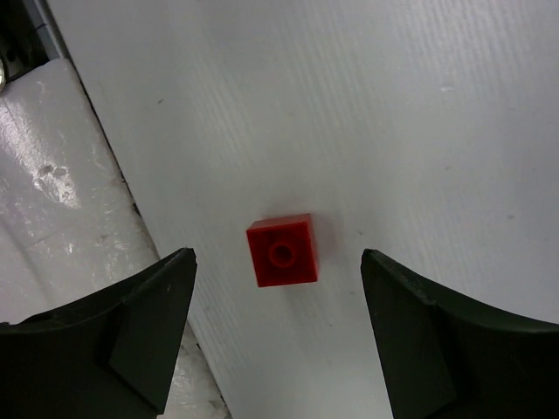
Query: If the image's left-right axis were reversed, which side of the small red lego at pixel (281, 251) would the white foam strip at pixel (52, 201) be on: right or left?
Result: Right.
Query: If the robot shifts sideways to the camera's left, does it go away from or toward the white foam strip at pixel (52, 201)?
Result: Toward.
